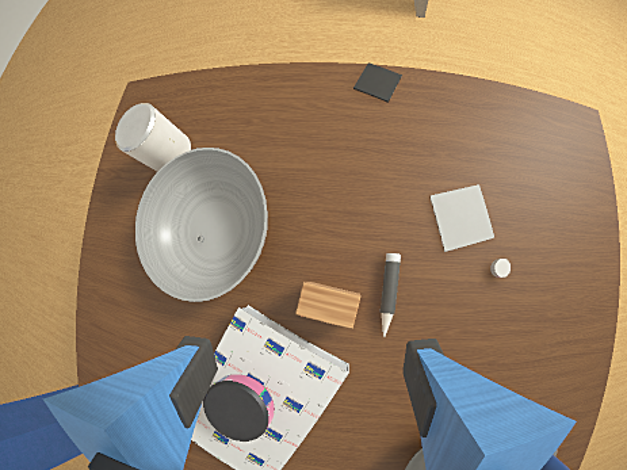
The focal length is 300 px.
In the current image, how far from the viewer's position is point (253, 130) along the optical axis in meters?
0.42

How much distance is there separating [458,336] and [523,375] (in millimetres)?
132

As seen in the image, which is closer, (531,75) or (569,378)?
(569,378)

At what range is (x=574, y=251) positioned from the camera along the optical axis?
325mm

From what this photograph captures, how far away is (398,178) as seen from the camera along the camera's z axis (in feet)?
1.25

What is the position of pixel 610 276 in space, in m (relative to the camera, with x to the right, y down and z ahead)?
(0.483, 0.081, 0.306)

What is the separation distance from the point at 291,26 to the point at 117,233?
4.065 ft

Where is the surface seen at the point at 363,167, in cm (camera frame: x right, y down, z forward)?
(6.8, -9.1, 38.9)

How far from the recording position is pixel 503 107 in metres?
0.37

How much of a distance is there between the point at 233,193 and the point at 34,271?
5.794ft

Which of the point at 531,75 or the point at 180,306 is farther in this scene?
the point at 531,75

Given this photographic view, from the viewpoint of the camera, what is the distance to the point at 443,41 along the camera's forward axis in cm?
103.8

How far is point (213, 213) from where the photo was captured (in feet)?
1.33

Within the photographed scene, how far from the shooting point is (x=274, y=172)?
40.5 centimetres

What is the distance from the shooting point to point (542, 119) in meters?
0.36

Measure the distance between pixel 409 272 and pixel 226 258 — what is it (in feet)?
0.80
